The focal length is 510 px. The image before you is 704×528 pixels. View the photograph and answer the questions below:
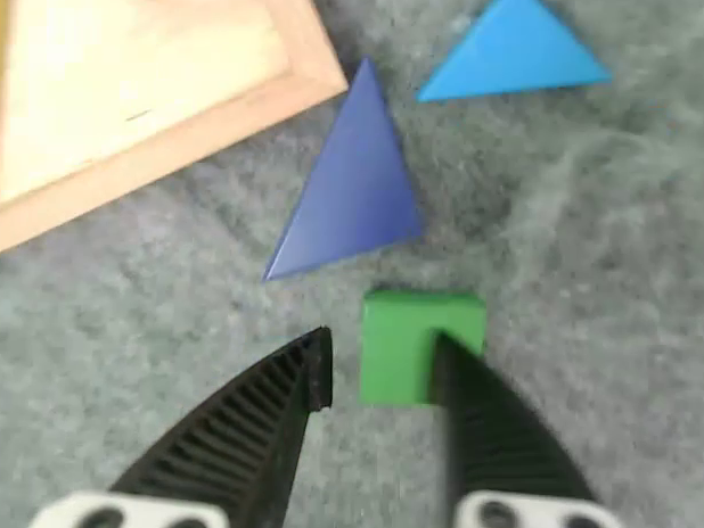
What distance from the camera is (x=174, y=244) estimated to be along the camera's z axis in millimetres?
154

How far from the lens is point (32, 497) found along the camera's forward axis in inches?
7.42

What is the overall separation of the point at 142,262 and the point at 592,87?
0.136 m

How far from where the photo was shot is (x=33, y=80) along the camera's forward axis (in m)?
0.137

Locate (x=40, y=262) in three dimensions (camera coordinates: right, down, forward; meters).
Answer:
(-0.094, -0.001, 0.158)

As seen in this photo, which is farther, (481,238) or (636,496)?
(636,496)

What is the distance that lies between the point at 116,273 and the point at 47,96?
52 mm

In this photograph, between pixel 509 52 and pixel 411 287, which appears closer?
pixel 509 52

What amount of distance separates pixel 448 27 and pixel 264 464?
0.111 m

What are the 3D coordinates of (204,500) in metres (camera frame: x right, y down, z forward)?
(-0.022, 0.035, 0.078)

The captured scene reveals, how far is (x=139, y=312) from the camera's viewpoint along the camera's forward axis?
163 mm

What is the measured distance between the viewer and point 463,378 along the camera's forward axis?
108 millimetres

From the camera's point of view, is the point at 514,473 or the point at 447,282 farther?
the point at 447,282

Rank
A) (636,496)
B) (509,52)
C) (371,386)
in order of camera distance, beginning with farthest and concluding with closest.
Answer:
(636,496) > (371,386) > (509,52)

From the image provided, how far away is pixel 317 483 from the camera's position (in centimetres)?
18.3

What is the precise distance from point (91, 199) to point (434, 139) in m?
0.094

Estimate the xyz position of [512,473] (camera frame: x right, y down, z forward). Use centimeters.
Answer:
(2.6, 3.4, 8.2)

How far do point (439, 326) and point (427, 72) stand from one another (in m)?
0.069

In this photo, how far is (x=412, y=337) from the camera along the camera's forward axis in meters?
0.144

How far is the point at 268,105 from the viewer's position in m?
0.130

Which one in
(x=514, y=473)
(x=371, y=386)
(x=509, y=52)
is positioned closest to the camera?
(x=514, y=473)

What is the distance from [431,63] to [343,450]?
0.127m

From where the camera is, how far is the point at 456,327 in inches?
5.64
